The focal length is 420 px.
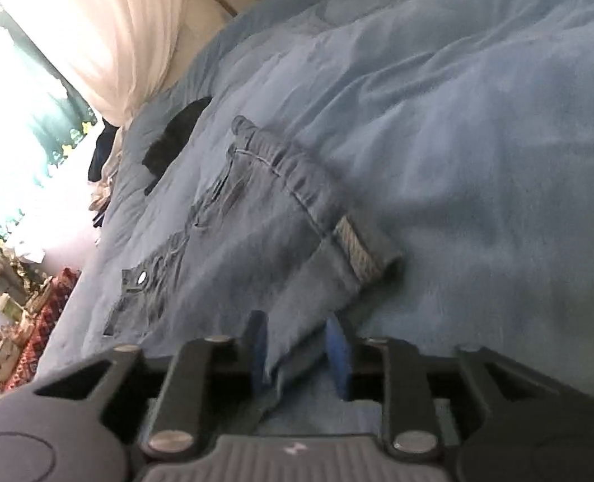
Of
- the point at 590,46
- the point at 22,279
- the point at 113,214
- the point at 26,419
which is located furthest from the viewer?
the point at 22,279

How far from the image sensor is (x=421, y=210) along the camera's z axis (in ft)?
0.55

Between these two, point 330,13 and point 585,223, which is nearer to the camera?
point 585,223

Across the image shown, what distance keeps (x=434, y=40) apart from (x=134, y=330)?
16.09 inches

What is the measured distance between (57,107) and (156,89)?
0.62 metres

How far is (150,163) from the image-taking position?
1.25m

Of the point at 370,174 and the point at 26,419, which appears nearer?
the point at 26,419

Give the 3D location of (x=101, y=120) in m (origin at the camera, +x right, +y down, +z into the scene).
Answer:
(-1.047, -0.635, 1.964)

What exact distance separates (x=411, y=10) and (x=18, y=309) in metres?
1.94

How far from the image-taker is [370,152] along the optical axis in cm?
22.3

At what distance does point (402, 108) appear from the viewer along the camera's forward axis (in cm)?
23.5

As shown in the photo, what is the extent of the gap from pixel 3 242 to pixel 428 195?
3.02m

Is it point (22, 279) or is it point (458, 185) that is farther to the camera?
point (22, 279)

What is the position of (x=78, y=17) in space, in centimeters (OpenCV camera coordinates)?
(-108.2, -109.3, 161.2)

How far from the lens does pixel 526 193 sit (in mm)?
132

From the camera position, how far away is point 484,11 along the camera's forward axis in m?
0.31

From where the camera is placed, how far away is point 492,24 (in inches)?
11.55

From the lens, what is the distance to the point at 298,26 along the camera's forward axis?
0.99 meters

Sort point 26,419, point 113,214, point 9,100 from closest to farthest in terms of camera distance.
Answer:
point 26,419 → point 113,214 → point 9,100

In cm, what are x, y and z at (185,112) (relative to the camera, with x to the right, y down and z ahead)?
(-37.1, -42.4, 128.6)

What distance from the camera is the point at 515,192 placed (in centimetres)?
13.5

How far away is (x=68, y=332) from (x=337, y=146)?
661mm

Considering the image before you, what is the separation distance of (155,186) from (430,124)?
3.451 feet
